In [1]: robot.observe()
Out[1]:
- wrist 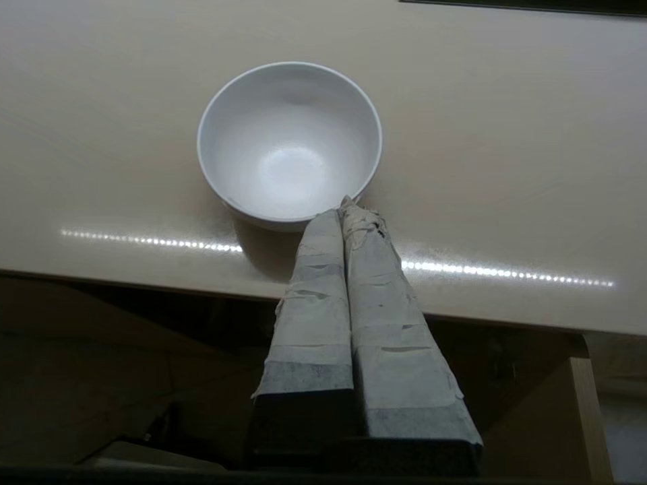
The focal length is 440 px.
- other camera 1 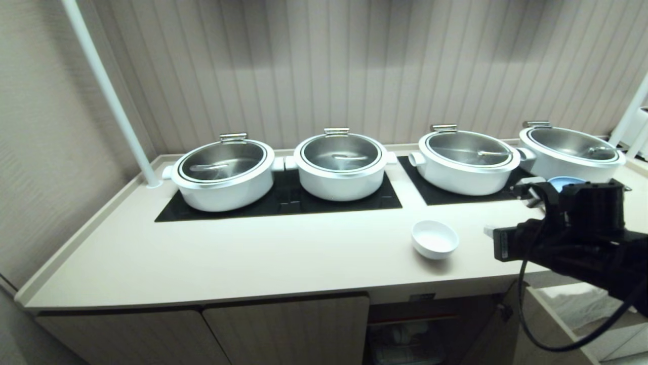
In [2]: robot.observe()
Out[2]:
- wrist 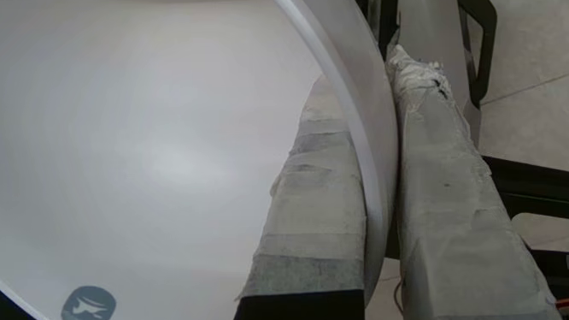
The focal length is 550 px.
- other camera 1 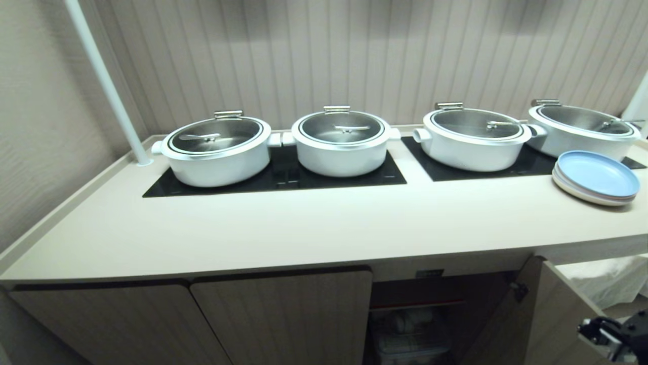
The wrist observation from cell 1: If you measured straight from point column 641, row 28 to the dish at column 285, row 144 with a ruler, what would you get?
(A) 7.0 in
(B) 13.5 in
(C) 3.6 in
B

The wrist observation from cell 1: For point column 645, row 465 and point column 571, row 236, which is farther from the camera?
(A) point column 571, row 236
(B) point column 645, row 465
B

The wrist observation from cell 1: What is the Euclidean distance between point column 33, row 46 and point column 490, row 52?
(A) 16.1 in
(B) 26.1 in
A

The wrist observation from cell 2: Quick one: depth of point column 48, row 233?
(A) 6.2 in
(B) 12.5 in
A

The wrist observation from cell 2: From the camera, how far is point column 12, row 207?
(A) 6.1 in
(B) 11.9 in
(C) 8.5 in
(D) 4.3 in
A

